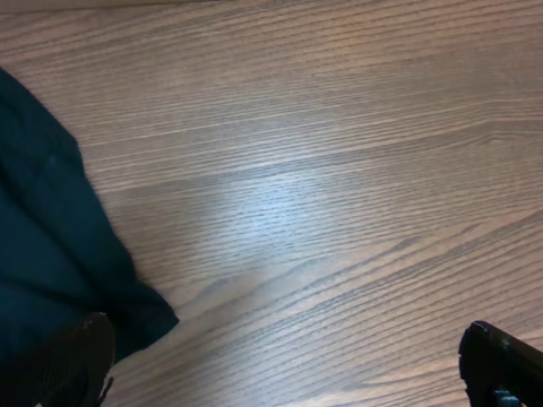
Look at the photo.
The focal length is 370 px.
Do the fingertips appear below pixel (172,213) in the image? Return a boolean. True
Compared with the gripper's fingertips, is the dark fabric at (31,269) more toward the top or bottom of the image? Top
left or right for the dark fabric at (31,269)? left
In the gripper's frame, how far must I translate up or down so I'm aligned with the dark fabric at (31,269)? 9.5 cm down
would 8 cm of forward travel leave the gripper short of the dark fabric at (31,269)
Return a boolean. True
